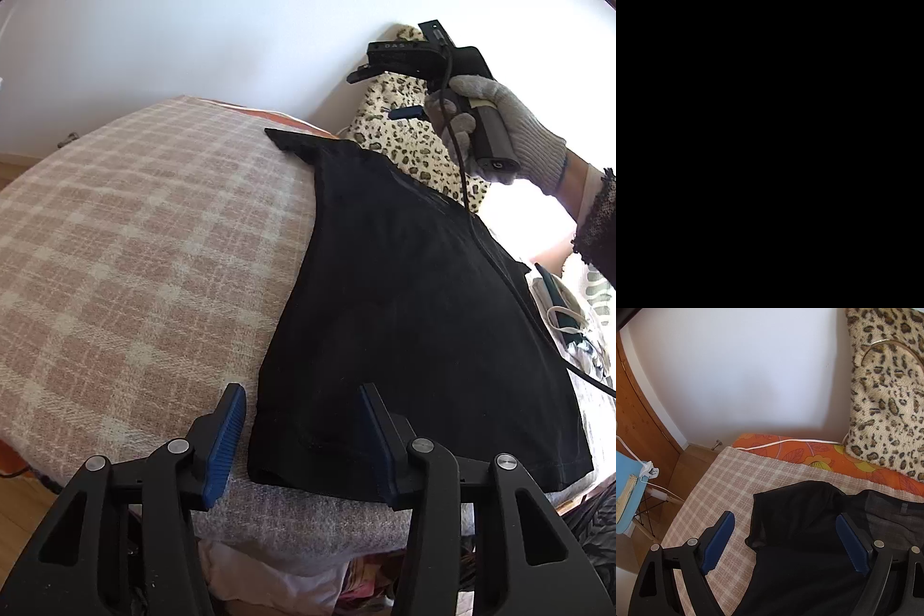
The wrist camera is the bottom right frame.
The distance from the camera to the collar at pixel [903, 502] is 17 cm.
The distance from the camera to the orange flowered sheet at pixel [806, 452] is 33 cm.
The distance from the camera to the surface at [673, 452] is 127 cm.
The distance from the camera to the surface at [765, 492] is 29 cm.
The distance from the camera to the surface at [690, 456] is 126 cm.
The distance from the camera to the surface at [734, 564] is 21 cm.
